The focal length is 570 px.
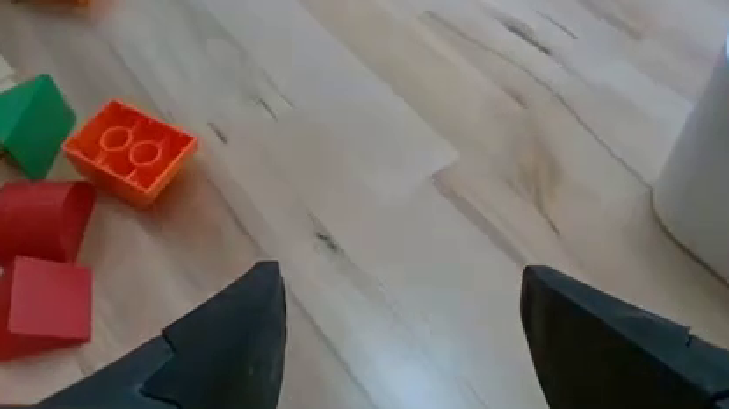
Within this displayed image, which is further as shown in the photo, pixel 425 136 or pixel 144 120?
pixel 425 136

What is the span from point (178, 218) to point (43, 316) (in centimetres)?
6.3

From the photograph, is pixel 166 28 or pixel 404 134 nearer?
pixel 404 134

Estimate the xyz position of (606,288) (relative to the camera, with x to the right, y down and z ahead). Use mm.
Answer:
(93, 32, 222)

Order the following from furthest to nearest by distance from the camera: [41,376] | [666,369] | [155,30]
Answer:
[155,30] → [41,376] → [666,369]

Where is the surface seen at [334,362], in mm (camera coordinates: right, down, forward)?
(-11, 56, 207)

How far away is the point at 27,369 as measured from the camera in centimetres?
20.6

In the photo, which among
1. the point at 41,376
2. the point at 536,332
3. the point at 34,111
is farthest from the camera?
the point at 34,111

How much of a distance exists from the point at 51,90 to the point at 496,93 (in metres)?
0.204

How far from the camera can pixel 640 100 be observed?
0.274 m

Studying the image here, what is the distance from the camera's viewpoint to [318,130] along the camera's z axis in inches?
10.45

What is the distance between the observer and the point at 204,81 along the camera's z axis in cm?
28.4

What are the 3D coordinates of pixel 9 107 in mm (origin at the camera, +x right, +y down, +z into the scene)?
(-148, -40, 235)

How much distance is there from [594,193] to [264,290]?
0.192m

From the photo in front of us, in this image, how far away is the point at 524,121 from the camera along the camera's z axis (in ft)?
0.879

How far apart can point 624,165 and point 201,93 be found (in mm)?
200

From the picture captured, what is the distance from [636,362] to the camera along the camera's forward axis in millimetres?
71

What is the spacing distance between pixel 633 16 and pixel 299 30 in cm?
18.0

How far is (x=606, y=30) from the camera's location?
0.989 feet

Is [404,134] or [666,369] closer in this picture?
[666,369]

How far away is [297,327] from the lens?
0.214 meters

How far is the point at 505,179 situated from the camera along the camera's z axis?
0.250 meters

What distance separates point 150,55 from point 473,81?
167 mm
